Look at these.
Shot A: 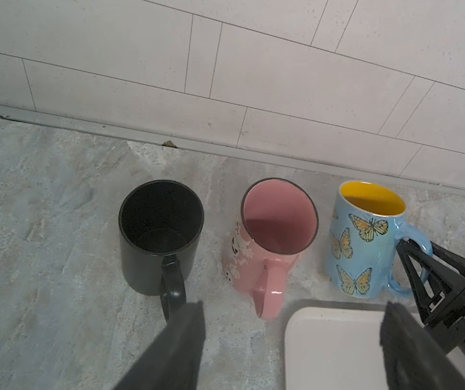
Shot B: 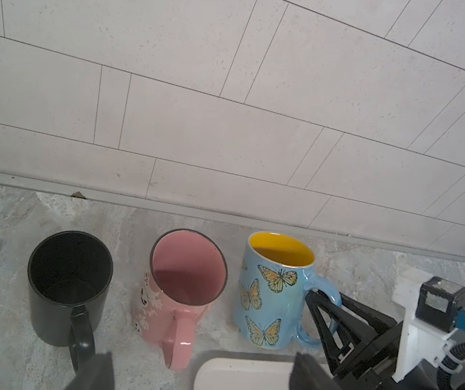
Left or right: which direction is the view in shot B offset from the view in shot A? right
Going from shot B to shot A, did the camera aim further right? no
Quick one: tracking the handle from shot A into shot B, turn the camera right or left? left
